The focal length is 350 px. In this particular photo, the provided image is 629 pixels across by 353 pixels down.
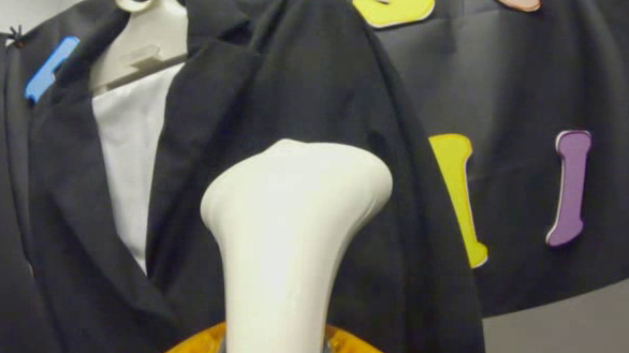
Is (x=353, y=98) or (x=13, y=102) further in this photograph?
(x=13, y=102)

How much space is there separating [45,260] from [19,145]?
2.280ft

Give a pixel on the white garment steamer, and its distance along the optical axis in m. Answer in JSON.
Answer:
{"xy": [279, 311], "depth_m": 0.108}

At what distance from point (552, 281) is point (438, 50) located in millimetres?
651

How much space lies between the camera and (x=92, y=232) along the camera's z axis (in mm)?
228

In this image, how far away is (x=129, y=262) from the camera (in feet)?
0.76

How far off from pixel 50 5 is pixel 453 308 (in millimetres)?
1976

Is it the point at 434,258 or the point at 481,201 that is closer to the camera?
the point at 434,258

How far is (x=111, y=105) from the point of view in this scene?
0.27 m

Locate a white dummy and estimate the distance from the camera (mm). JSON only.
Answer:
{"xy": [145, 38], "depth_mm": 284}

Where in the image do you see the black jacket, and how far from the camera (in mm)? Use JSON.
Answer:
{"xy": [268, 107], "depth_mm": 239}

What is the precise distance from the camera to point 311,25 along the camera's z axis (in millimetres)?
263

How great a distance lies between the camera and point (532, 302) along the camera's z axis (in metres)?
0.64

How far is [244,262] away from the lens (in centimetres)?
12.0

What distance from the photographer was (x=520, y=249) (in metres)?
0.64

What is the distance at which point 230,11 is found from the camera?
26.1 centimetres

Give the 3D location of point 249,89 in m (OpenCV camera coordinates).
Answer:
(-0.045, -0.072, 0.238)

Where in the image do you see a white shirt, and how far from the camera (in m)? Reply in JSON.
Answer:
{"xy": [131, 150], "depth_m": 0.261}

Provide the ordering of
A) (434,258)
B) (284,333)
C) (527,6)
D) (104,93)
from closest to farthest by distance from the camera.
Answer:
1. (284,333)
2. (434,258)
3. (104,93)
4. (527,6)

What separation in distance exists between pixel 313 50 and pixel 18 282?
2.855ft

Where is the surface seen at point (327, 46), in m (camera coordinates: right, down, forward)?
(0.013, -0.118, 0.256)
